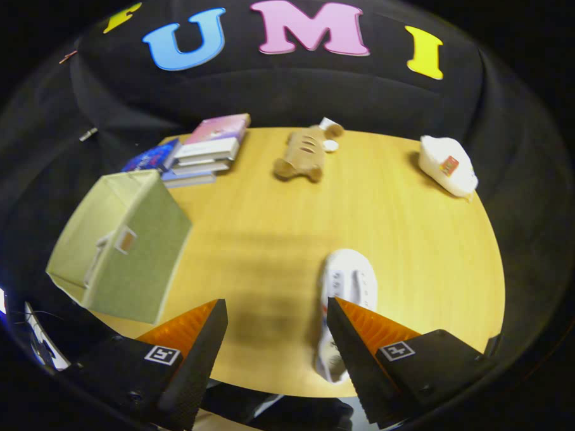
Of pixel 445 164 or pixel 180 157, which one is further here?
pixel 180 157

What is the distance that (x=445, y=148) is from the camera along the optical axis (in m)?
0.368

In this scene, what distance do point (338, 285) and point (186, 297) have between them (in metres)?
0.267

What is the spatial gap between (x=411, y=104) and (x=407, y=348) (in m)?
0.836

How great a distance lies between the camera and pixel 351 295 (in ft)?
0.885

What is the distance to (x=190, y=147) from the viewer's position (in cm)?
47.4

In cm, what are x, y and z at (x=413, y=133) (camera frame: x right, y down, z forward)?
(50.9, -37.9, 66.1)

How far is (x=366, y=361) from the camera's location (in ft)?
0.221

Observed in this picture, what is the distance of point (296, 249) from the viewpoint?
36.5cm

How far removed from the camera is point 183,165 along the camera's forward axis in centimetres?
47.7

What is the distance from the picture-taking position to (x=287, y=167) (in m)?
0.452

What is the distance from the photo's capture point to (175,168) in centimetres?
48.1

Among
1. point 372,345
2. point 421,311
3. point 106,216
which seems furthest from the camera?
point 106,216

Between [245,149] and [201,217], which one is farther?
[245,149]

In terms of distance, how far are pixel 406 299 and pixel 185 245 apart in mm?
433

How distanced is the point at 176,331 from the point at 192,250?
1.073 feet

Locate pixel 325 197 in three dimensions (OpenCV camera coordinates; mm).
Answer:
(82, -45, 437)

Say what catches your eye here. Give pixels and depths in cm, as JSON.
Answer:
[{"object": "white shoe", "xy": [347, 284], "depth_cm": 28.3}, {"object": "green storage box", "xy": [123, 246], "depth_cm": 22.6}]
